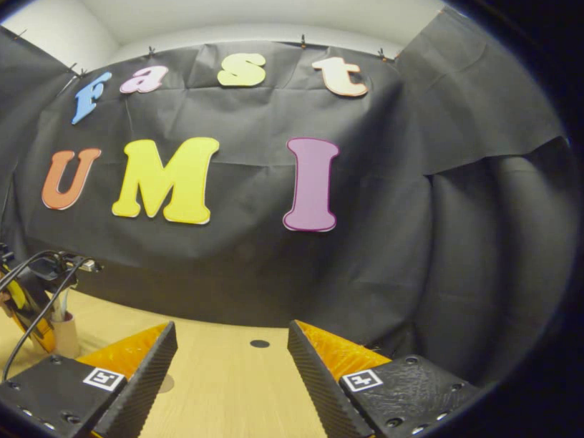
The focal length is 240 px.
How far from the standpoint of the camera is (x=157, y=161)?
658 millimetres

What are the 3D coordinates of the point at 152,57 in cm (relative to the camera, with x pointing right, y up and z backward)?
(-65.9, 100.8, -75.6)

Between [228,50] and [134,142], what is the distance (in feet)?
2.17

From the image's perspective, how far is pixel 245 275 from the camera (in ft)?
2.14

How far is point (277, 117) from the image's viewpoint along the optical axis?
28.32 inches

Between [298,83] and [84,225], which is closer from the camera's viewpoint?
[84,225]

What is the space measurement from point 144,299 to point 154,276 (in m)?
0.11

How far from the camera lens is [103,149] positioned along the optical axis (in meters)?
0.64

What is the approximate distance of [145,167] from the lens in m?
0.65

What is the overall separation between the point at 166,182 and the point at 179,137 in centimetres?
19.5

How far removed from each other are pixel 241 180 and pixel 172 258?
340 millimetres

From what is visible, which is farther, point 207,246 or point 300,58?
point 300,58

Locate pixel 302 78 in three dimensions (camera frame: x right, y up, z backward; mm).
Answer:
(81, 626, -754)

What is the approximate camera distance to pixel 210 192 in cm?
65.5

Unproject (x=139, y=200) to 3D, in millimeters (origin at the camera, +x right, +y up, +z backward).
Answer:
(-494, 72, -632)

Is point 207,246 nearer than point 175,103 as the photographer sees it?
Yes

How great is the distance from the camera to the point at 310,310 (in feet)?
2.29

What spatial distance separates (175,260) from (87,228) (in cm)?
38.0

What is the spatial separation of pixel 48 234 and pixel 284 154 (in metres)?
0.98

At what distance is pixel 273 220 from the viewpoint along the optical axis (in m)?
0.65

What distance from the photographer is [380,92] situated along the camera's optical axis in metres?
0.70
